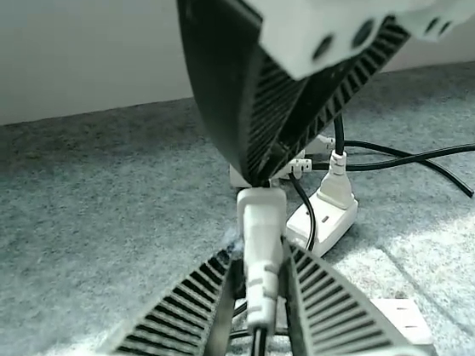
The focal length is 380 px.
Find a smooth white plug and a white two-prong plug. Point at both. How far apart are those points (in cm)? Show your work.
Smooth white plug: at (261, 207), depth ≈ 12.7 cm
White two-prong plug: at (334, 203), depth ≈ 27.6 cm
Difference in the image plane ≈ 4.8 cm
Depth difference = 27.6 − 12.7 = 14.9 cm
Distance = √(difference in the image plane² + depth difference²) = √(4.8² + 14.9²) = 15.7 cm
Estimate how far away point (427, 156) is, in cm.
35.5
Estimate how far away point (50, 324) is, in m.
0.22
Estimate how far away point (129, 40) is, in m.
0.37
